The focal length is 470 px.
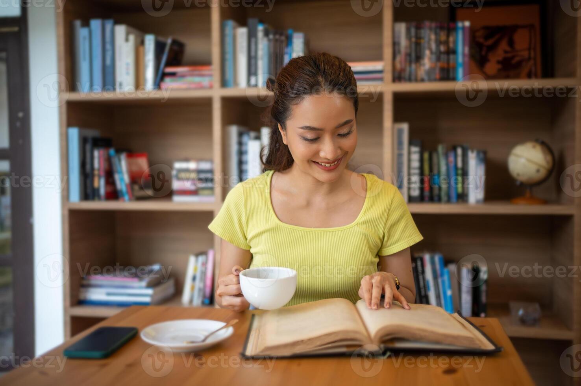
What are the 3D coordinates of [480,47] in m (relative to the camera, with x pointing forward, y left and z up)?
(2.06, -0.83, 0.63)

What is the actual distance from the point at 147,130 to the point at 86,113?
31cm

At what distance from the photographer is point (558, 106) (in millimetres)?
2006

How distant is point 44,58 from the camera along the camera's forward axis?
2.40m

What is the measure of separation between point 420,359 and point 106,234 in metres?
2.02

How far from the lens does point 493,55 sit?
205cm

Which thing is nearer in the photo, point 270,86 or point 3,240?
point 270,86

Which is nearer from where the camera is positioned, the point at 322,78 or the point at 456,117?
the point at 322,78

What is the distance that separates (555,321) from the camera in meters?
1.93

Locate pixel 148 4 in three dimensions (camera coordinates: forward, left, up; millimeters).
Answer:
(2312, 694, 920)

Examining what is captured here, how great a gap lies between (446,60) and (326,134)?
3.12 feet

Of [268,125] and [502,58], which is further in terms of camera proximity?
[502,58]

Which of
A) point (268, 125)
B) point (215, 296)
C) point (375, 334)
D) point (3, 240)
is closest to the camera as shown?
point (375, 334)

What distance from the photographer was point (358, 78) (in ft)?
6.41

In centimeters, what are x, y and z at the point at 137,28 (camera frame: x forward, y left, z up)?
(244, 78, 85)

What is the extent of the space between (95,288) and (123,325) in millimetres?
1387

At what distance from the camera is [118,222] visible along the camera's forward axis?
2.52m

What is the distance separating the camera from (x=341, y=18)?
2.24 metres

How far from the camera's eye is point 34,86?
2402 mm

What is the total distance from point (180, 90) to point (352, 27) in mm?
861

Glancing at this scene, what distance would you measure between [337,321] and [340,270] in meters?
0.50

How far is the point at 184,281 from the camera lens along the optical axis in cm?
246

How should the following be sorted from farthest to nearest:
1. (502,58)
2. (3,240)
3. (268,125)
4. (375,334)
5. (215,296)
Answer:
1. (3,240)
2. (502,58)
3. (268,125)
4. (215,296)
5. (375,334)
